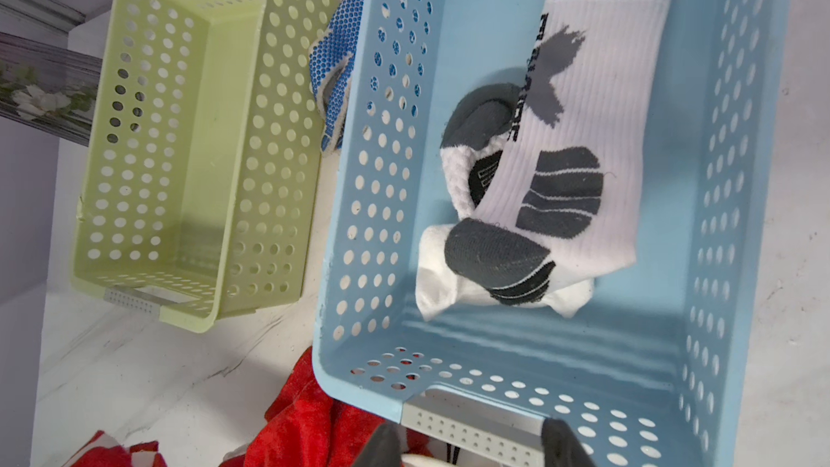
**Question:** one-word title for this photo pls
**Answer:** Laundry

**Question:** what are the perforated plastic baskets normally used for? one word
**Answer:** storage

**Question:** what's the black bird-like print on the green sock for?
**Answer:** sock is white, not green

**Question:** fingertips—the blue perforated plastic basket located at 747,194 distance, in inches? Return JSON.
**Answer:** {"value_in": 5.5}

